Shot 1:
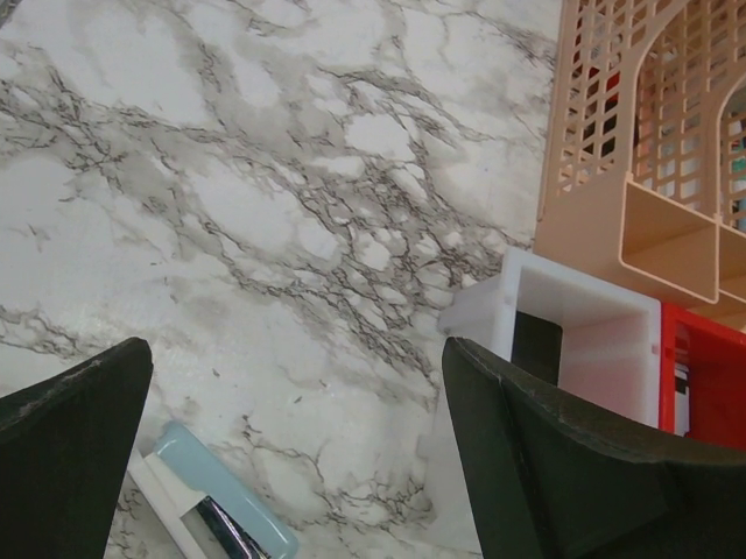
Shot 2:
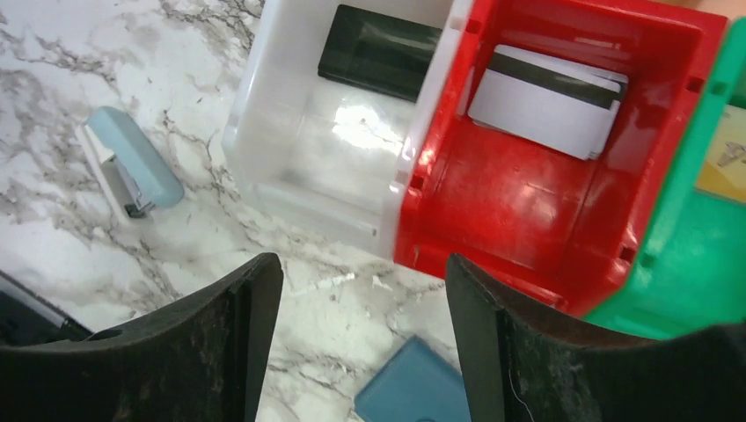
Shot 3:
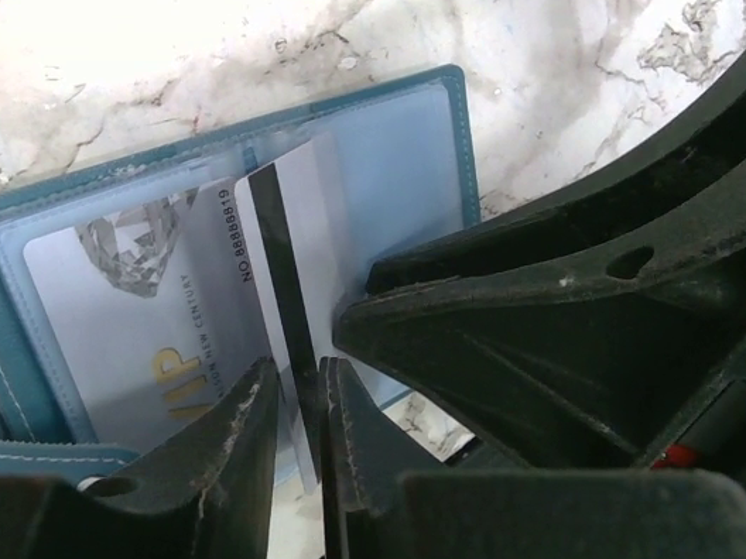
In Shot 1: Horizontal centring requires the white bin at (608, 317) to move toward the left.
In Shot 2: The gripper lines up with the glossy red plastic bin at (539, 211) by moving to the right.
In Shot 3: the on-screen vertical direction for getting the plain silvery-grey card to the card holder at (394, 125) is up
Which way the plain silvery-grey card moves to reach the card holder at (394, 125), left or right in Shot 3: right.
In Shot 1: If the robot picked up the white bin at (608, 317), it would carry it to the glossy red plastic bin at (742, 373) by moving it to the right in the frame.
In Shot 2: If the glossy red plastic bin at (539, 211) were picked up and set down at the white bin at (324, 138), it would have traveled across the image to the left.
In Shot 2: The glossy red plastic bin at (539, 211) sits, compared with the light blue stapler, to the right in the photo.
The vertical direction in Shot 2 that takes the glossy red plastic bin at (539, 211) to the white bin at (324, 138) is up.
